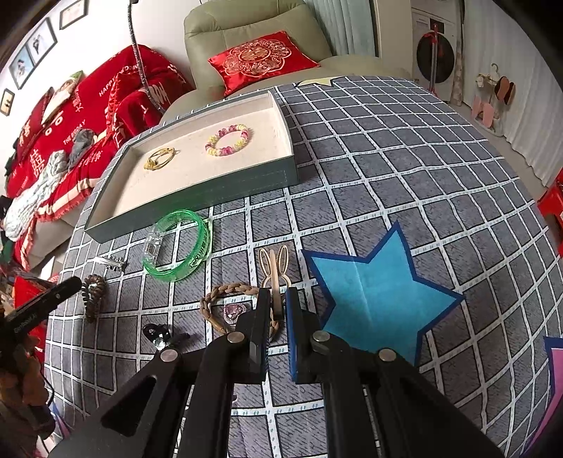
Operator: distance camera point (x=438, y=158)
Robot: The image puts point (x=438, y=158) at a depth of 19.0cm.
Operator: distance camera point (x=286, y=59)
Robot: The image puts point (x=286, y=59) at a depth of 66.9cm.
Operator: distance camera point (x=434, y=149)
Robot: The image puts point (x=434, y=149) at a depth of 19.9cm.
